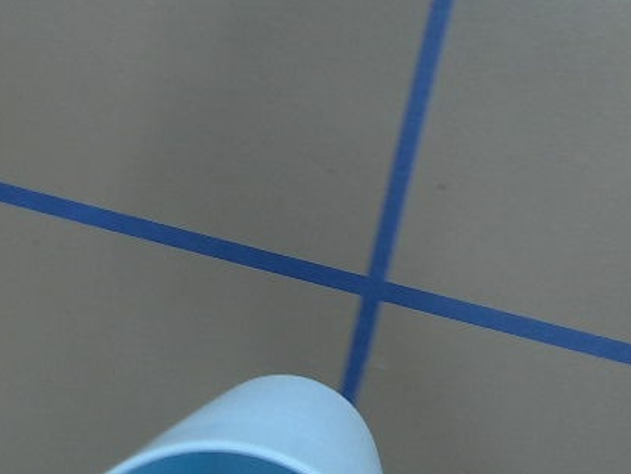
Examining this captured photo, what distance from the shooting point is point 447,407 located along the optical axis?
35.3 centimetres

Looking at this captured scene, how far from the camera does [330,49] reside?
34.7 centimetres

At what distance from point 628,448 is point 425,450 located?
98 millimetres

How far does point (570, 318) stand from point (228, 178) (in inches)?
7.17

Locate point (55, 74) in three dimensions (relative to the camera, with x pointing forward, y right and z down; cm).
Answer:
(36.6, -13.4, -8.4)

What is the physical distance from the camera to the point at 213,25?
1.160 ft

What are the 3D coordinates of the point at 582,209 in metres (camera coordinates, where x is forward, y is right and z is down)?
(0.337, 0.129, -0.013)

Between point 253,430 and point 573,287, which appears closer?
point 253,430

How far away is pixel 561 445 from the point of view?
0.347 m

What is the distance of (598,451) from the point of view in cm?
34.5

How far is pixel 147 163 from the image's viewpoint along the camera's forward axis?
1.194 ft

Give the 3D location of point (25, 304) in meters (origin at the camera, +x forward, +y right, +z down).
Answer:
(0.379, -0.153, 0.035)

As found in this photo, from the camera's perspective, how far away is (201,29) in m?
0.355

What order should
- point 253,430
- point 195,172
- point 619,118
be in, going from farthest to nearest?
point 195,172 > point 619,118 > point 253,430

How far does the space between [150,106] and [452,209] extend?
0.161 meters

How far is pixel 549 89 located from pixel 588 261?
0.085 m

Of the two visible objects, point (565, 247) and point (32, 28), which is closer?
point (565, 247)

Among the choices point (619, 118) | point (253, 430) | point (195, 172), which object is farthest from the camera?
point (195, 172)

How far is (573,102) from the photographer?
0.333 m

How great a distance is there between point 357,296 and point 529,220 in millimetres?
92

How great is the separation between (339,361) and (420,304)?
5.0 cm

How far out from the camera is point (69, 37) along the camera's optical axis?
0.364 metres

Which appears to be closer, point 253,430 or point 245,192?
point 253,430
